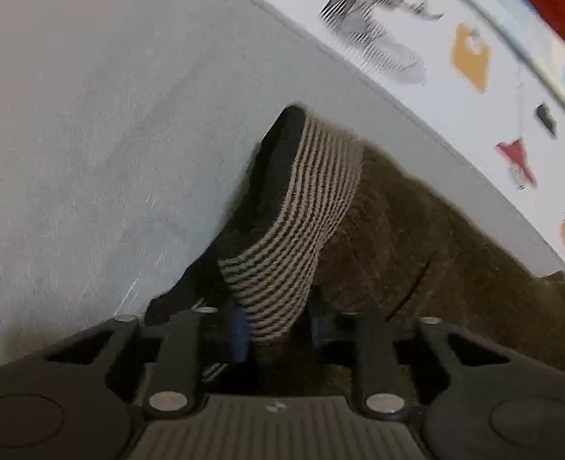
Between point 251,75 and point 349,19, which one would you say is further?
point 349,19

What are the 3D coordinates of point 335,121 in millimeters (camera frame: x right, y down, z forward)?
(41, -83, 273)

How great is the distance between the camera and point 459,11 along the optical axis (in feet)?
1.36

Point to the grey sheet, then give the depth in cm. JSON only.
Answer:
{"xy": [40, 95], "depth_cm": 19.7}

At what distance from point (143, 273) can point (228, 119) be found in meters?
0.12

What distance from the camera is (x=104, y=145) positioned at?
0.21 meters

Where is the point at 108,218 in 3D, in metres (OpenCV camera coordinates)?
(-0.101, -0.006, 0.198)

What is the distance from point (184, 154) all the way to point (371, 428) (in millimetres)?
203

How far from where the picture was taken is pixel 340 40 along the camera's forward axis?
11.89 inches

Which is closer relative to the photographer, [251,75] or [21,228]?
[21,228]

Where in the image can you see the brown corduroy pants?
(438, 269)

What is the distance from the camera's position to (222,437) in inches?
2.12

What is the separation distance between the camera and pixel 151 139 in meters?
0.22

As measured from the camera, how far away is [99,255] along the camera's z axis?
191 mm

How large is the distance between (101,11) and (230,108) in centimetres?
13.8

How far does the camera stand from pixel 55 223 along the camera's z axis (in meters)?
0.19

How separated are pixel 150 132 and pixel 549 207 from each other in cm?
44.6

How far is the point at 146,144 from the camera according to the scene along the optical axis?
216 millimetres

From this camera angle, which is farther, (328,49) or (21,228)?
(328,49)
